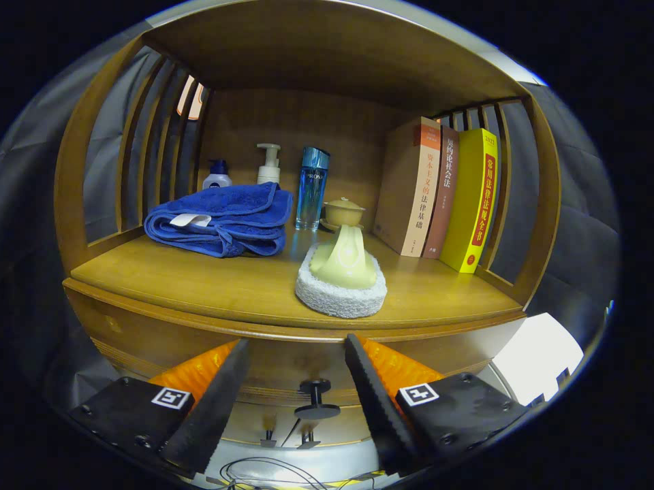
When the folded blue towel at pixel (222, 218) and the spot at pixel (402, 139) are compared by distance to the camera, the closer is the folded blue towel at pixel (222, 218).
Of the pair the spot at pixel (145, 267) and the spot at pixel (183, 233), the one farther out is the spot at pixel (183, 233).
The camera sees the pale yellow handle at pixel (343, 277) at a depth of 17 cm.
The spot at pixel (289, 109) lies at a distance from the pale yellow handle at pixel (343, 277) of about 47 cm.
